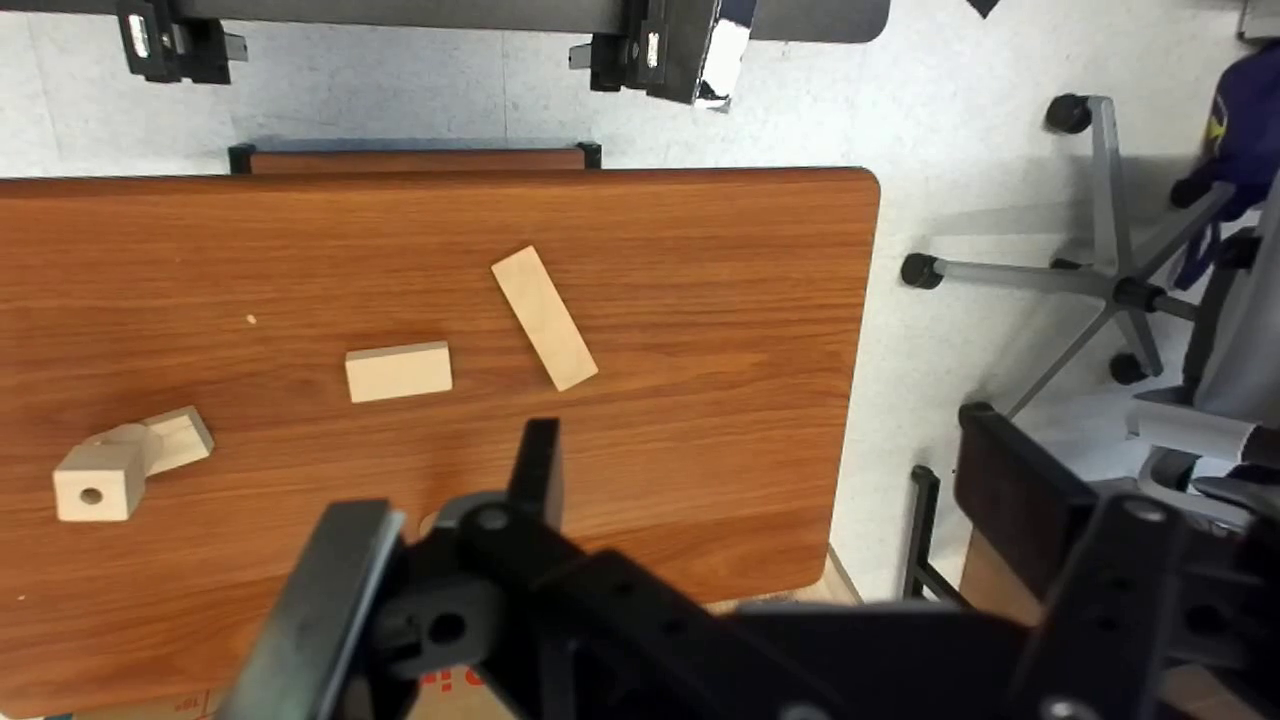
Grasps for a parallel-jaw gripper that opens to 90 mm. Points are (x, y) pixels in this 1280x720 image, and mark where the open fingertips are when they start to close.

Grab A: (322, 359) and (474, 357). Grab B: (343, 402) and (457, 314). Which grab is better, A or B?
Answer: A

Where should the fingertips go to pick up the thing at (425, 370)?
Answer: [[394, 330], [407, 403]]

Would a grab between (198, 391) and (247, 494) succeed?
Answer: No

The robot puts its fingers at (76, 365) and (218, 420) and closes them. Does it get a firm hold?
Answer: No

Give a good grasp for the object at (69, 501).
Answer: [[39, 440], [181, 490]]

